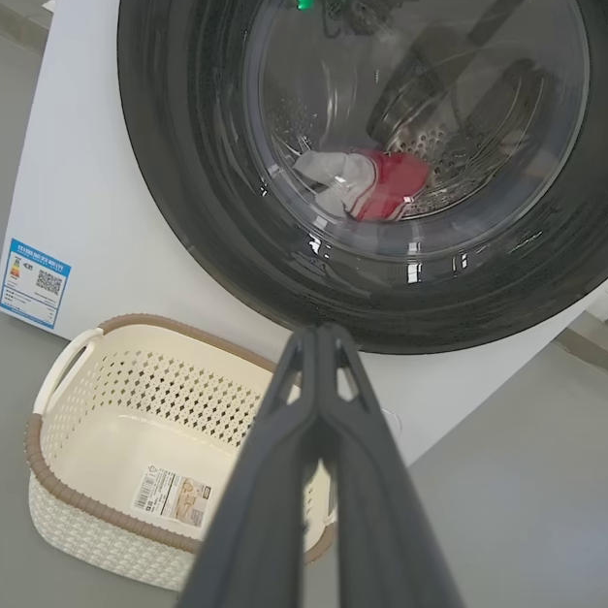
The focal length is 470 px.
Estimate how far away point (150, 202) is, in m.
0.45
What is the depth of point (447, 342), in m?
0.47
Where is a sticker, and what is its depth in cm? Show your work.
Position in the image: (34, 284)
Edges: (5, 276), (62, 292)
Apparent size = sqrt((62 - 5)**2 + (292 - 276)**2) = 59 px
True size ~ 6.3 cm
Depth = focal length * true size / apparent size = 470 * 6.3 / 59 = 50.2 cm
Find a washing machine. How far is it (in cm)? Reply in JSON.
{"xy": [387, 119], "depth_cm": 46.0}
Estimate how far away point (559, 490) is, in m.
0.84
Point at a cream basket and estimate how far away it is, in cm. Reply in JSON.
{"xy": [145, 405], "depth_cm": 55.1}
